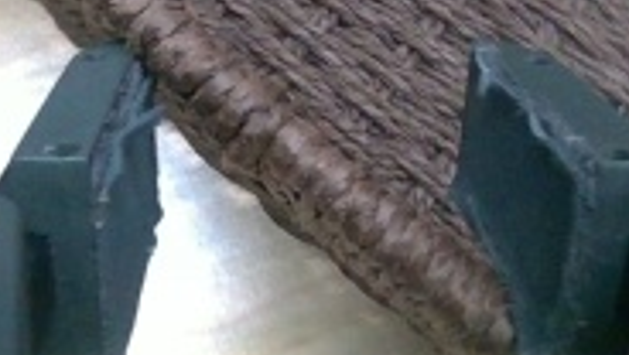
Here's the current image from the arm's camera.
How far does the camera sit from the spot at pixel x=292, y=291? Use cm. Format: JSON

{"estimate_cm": 20.2}

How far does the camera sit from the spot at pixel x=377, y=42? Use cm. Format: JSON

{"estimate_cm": 21.7}

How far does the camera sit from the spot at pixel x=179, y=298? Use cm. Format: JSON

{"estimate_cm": 20.2}

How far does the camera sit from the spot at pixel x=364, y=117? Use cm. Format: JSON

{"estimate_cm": 20.9}

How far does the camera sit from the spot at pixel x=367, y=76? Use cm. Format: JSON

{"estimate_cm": 21.4}

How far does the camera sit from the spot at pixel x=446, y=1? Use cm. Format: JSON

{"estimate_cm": 22.2}

